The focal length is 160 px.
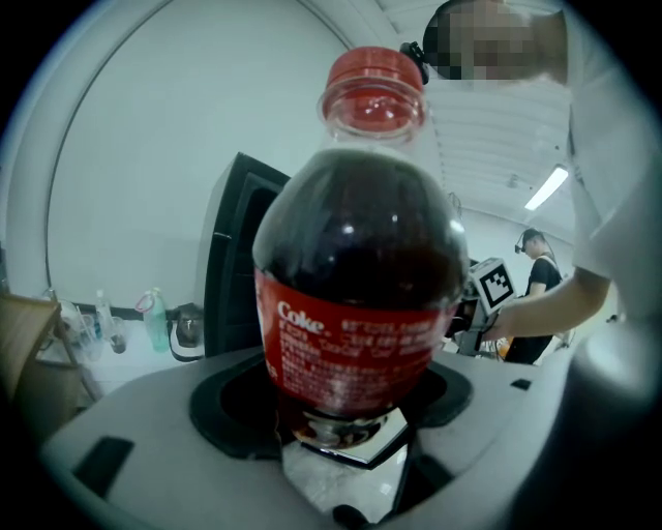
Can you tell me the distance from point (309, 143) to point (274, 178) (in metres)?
0.867

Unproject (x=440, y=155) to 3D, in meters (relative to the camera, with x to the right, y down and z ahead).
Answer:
(1.762, -1.797, 1.951)

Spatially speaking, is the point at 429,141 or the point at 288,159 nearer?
the point at 288,159

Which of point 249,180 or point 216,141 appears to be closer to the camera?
point 249,180

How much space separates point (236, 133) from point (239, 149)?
0.083 metres

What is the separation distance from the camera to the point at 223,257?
0.614 feet

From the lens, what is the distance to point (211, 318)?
0.626 feet

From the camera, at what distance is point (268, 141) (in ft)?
2.112

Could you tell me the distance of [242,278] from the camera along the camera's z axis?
233 mm

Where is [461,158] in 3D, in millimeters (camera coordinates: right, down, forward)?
(2028, -1673, 1750)

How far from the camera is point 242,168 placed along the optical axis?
0.170 meters

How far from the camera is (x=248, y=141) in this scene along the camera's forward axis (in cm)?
58.0

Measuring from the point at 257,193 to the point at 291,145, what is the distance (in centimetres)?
79.6

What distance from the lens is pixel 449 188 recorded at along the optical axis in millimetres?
2661

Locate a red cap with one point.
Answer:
(372, 89)

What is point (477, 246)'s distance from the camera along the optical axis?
254.1 cm

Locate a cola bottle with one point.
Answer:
(356, 278)

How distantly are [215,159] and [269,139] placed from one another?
295mm
